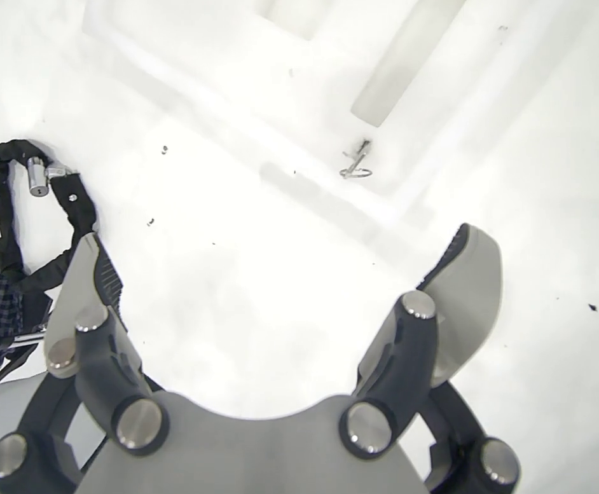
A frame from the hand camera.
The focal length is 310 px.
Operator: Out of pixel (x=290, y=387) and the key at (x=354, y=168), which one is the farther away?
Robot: pixel (x=290, y=387)
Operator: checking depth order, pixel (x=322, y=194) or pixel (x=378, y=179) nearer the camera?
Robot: pixel (x=378, y=179)
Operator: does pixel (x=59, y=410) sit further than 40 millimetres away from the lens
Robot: yes
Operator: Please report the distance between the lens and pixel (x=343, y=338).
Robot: 305 millimetres
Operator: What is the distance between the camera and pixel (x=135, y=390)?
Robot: 66 millimetres
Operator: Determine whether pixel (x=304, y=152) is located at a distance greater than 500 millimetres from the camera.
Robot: no
